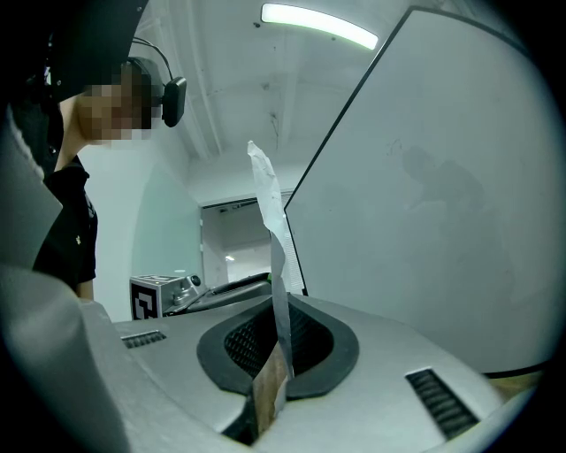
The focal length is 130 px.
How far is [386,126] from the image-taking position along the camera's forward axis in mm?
251

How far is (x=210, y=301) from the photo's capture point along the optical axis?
132 mm

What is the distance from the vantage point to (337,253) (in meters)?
0.486

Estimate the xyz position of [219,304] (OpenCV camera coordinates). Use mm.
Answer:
(-71, 89, 127)

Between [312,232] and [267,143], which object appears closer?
[312,232]

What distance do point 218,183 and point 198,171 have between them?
49.9 cm

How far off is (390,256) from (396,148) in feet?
0.903

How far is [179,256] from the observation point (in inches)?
41.60

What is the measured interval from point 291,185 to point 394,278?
71.31 inches

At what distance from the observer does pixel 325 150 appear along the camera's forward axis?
491mm

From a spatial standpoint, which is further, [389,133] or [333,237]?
[333,237]

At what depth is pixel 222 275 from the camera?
261.6cm

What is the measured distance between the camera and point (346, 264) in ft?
1.457

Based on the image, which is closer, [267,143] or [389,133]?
[389,133]

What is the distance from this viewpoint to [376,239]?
1.081 ft

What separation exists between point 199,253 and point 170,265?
462mm

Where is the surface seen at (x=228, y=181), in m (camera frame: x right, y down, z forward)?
(-0.803, -0.633, 1.826)

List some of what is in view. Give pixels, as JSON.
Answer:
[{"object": "whiteboard", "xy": [443, 220]}, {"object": "paper", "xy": [269, 220]}]
